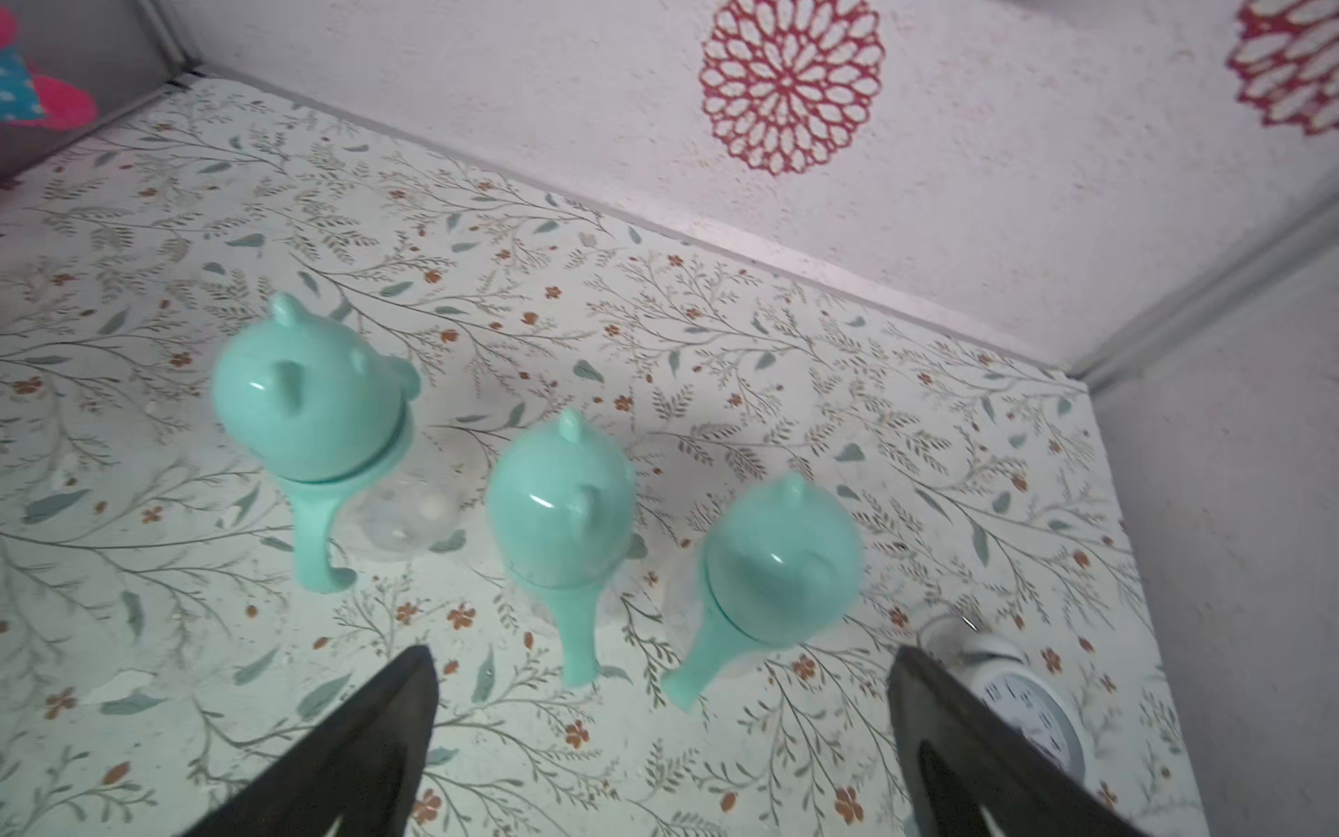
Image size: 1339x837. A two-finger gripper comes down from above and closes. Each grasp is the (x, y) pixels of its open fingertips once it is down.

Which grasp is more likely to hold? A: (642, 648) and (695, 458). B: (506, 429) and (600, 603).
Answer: B

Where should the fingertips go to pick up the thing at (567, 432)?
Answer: [[478, 576], [653, 462]]

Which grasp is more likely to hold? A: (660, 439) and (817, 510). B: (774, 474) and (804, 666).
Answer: B

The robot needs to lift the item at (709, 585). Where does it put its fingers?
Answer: [[695, 535], [870, 614]]

